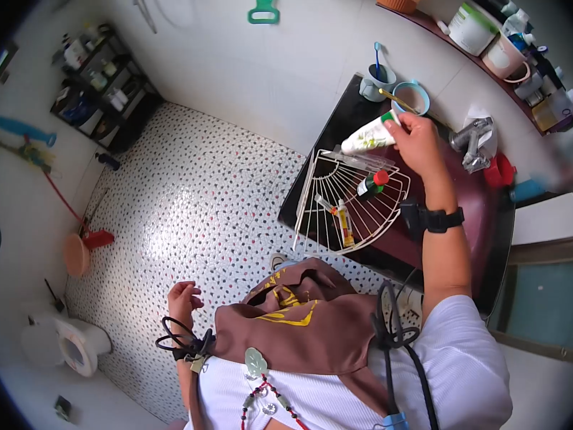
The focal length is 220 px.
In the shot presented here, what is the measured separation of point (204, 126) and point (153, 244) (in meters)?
0.855

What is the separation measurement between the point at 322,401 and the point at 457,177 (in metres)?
0.731

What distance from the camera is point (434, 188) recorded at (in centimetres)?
25.9

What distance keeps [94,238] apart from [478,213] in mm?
2237

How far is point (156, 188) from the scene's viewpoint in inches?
50.58

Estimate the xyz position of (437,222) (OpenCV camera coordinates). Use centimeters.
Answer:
(22.3, 1.1, 27.1)

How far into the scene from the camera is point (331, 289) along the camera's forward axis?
0.421m

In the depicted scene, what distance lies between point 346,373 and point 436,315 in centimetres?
15.3

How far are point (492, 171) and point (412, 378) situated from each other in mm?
684

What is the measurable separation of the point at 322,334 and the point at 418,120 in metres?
0.308

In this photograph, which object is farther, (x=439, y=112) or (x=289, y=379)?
(x=439, y=112)

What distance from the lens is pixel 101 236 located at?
120.5 cm

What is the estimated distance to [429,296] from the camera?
0.947ft

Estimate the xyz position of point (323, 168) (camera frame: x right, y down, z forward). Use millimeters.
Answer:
(86, -108, 504)

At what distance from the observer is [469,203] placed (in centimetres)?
54.3

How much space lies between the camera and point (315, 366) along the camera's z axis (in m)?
0.168

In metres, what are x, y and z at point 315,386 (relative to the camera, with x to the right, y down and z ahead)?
(0.023, 0.151, 0.149)

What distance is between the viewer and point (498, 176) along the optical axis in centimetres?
42.9

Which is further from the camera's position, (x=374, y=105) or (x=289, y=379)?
(x=374, y=105)

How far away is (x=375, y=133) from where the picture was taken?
0.336m
